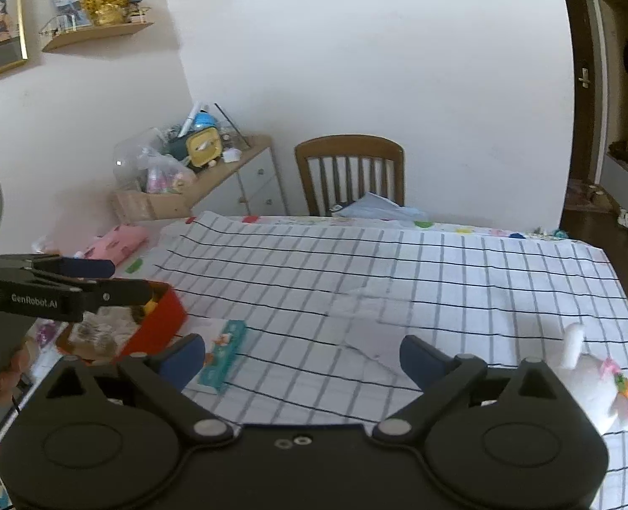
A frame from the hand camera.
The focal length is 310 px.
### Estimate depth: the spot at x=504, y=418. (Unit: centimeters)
5.2

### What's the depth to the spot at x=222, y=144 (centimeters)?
120.6

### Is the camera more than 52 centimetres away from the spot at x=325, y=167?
Yep

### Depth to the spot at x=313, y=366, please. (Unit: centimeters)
36.5

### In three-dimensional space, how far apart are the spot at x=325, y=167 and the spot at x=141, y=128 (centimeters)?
76.1

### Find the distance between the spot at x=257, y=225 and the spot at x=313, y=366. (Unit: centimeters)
40.2

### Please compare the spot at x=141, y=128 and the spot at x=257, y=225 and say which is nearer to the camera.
spot at x=257, y=225

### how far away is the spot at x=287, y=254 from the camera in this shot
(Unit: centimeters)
57.6

